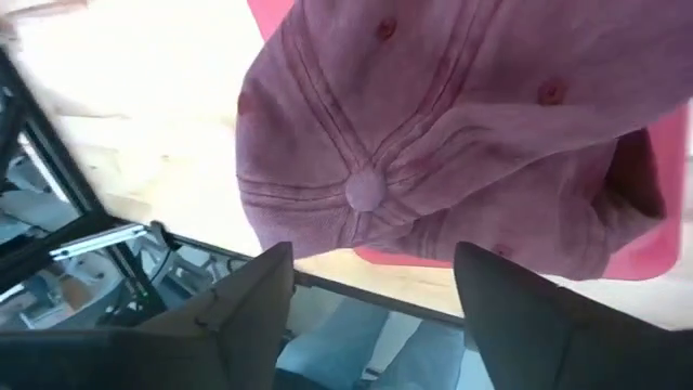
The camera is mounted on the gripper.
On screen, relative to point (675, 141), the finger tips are lower.
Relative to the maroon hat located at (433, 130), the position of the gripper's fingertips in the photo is lower.
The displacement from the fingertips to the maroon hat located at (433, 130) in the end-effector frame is 2 cm right, 3 cm up and 3 cm forward.
